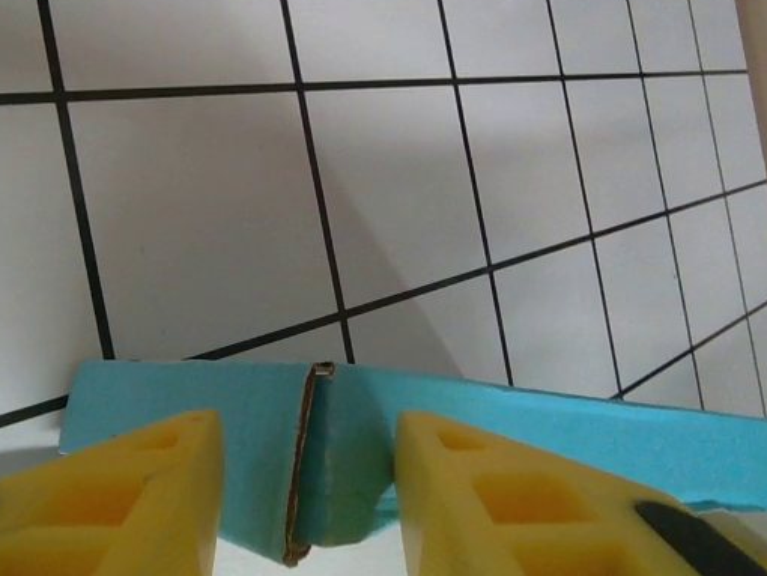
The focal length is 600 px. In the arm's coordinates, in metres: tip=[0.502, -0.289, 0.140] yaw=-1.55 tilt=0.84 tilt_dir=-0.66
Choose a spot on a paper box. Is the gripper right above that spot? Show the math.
Paper box: at (346, 435)
Spot straight below the gripper: (307, 437)
Error right in the image ≈ 0.001 m
Error up in the image ≈ 0.002 m
Image right, in the arm's axes = (cos(yaw), sin(yaw)) = (cos(-1.55), sin(-1.55)) = (0.021, -1.000)
Image up, in the arm's axes = (-sin(yaw), cos(yaw)) = (1.000, 0.021)
Move = error right · image right + error up · image up = 0.001 · (0.021, -1.000) + 0.002 · (1.000, 0.021) = (0.002, -0.001) m
Target = tip + move = (0.502, -0.289) + (0.002, -0.001) = (0.504, -0.290) m
Length of the move = √(0.002² + (-0.001)²) = 0.002 m
Lined up (within 0.02 m)? 0.002 < 0.02, so yes
